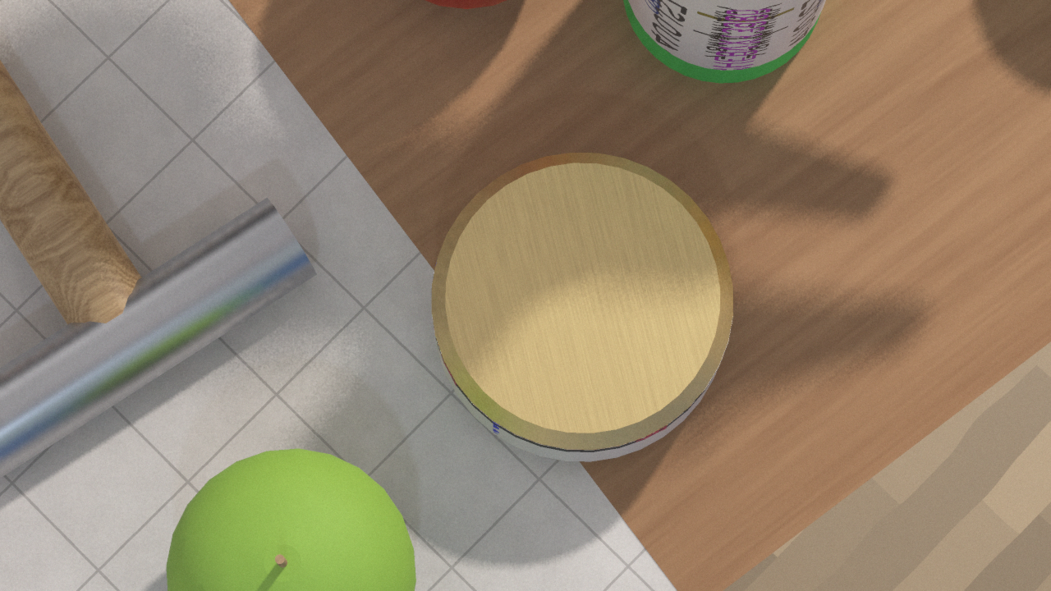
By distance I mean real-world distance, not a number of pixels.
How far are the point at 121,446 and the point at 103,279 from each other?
0.05 metres

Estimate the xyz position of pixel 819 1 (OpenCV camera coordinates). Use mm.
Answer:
(83, -83, 809)

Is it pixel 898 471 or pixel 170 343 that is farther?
pixel 898 471

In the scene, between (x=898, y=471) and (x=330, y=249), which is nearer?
(x=330, y=249)

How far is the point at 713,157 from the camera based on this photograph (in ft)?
2.78

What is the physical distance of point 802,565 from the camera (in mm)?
1453

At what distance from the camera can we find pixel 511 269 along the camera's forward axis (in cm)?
80.6

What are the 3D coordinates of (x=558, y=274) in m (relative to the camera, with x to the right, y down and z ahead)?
(0.009, -0.006, 0.806)

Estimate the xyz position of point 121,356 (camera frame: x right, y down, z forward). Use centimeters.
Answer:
(-11.4, 1.7, 81.2)

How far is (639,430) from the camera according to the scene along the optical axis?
2.625 feet

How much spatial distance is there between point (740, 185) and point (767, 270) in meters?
0.03

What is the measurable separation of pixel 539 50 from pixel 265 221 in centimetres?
10.0

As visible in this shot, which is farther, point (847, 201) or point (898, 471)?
point (898, 471)

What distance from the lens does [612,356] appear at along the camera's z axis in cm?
80.2

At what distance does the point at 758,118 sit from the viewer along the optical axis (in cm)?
85.1

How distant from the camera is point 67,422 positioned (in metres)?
0.81

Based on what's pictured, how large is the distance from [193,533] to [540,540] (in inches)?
4.24

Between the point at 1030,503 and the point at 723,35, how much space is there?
0.71 meters

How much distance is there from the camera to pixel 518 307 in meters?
0.80

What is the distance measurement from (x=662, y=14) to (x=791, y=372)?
0.11 m

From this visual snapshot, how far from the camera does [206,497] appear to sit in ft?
2.56
